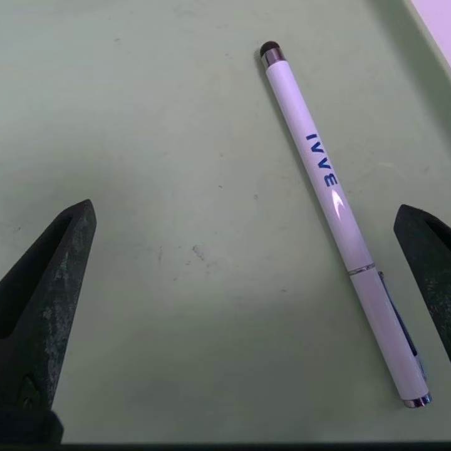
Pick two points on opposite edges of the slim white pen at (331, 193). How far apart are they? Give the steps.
Real size ≈ 13.9 cm
Opposite edges: (267, 43), (422, 406)
Apparent size = √((422 - 267)² + (406 - 43)²) = 395 px
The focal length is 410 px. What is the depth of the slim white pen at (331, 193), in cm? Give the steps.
Distance = focal length · real size / apparent size = 410 · 13.9 / 395 = 14.4 cm
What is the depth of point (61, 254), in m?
0.097
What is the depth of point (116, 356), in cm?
14.6
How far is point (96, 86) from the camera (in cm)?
16.4
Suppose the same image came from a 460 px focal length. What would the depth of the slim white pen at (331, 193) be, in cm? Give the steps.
Distance = focal length · real size / apparent size = 460 · 13.9 / 395 = 16.2 cm
